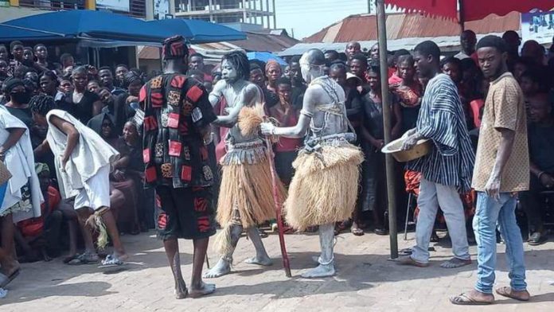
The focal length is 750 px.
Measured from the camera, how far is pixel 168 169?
5.81 m

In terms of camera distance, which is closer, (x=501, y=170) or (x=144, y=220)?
(x=501, y=170)

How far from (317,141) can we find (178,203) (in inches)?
52.2

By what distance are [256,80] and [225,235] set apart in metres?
2.84

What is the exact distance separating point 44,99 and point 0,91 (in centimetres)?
187

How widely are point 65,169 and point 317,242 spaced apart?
106 inches

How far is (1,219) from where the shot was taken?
6.89 m

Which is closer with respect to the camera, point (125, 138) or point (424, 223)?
point (424, 223)

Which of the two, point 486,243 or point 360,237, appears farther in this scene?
point 360,237

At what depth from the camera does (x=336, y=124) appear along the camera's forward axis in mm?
6445

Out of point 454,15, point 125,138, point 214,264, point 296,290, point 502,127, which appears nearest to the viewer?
point 502,127

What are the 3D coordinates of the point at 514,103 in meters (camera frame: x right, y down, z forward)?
(1.62, -0.35, 5.12)

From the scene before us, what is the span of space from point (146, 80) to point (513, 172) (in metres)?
6.90

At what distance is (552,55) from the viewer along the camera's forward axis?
31.8ft

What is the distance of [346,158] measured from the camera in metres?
6.32

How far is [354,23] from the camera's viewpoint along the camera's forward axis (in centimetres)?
2831

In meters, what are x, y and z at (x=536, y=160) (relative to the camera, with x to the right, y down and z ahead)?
(2.60, 0.04, 7.56)

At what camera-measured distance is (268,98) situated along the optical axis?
869cm

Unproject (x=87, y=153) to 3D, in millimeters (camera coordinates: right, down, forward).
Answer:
(-1871, -28, 7441)

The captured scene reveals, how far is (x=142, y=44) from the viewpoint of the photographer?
15.3 meters

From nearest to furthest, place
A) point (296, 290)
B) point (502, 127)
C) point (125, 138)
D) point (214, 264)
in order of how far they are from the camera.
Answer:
point (502, 127) → point (296, 290) → point (214, 264) → point (125, 138)

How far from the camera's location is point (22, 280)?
7.01m

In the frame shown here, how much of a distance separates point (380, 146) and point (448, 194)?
1725 millimetres
